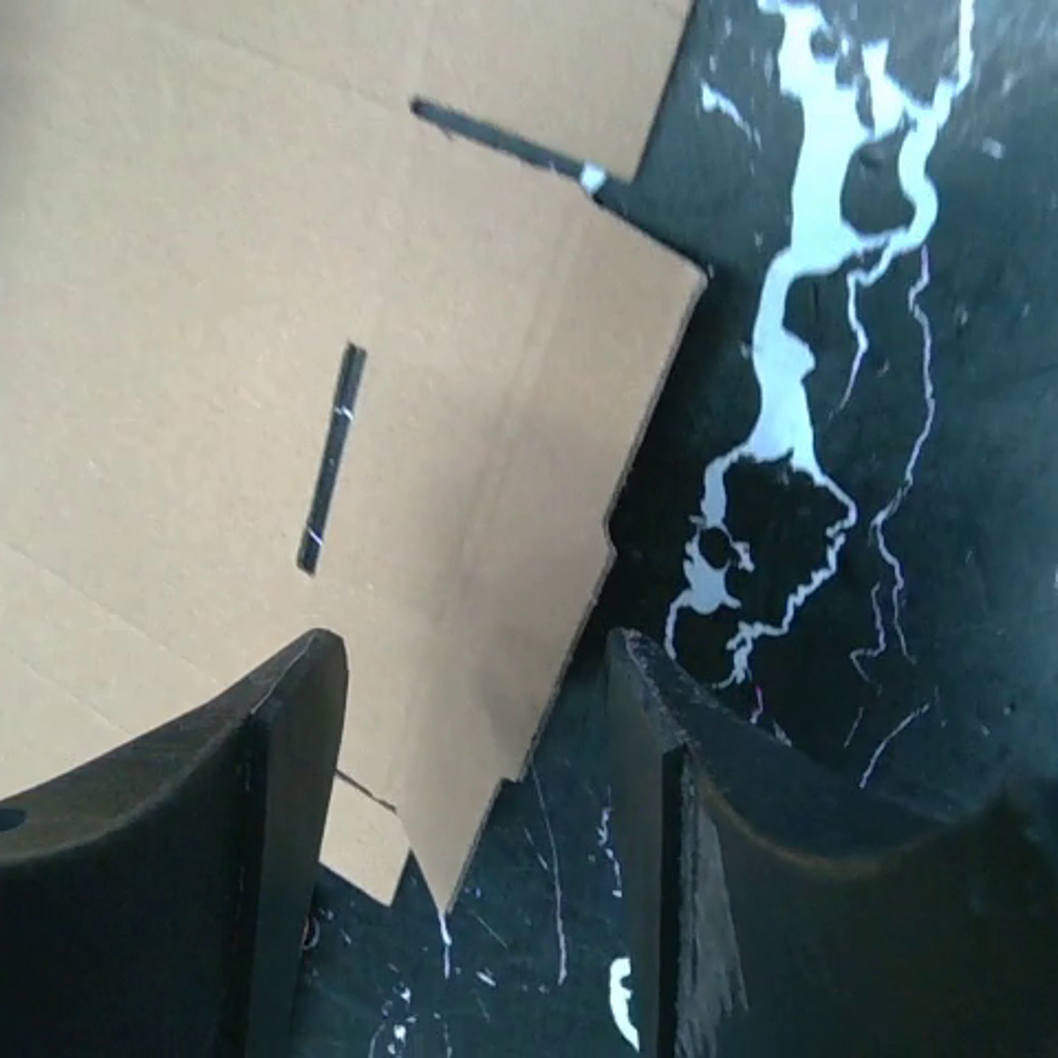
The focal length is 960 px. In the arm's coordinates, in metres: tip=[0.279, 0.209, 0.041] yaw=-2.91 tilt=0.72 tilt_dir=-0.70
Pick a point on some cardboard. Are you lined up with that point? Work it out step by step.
Cardboard: at (84, 208)
Going straight down, the gripper lands at: (543, 592)
Error right in the picture ≈ -0.100 m
Error up in the picture ≈ 0.067 m
Picture right, in the arm's axes = (cos(yaw), sin(yaw)) = (cos(-2.91), sin(-2.91)) = (-0.973, -0.230)
Picture up, in the arm's axes = (-sin(yaw), cos(yaw)) = (0.230, -0.973)
Move = error right · picture right + error up · picture up = -0.100 · (-0.973, -0.230) + 0.067 · (0.230, -0.973) = (0.113, -0.042) m
New position = tip + move = (0.279, 0.209) + (0.113, -0.042) = (0.392, 0.167) m
Distance to move = √(0.113² + (-0.042)²) = 0.121 m
Lined up (within 0.02 m)? 0.121 ≥ 0.02, so no
